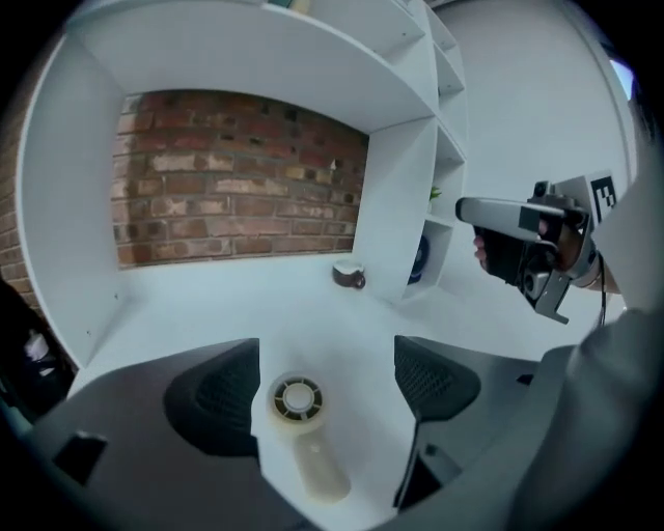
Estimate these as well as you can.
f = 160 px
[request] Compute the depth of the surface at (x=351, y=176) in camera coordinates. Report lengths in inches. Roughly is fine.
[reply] 22 in
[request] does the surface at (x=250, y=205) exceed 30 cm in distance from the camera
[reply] yes
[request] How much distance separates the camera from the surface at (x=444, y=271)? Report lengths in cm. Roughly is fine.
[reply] 55 cm
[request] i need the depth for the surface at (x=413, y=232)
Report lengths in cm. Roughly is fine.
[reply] 38 cm
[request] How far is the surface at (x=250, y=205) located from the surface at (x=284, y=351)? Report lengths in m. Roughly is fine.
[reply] 0.40 m
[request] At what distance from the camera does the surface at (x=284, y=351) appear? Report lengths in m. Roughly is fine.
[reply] 0.26 m
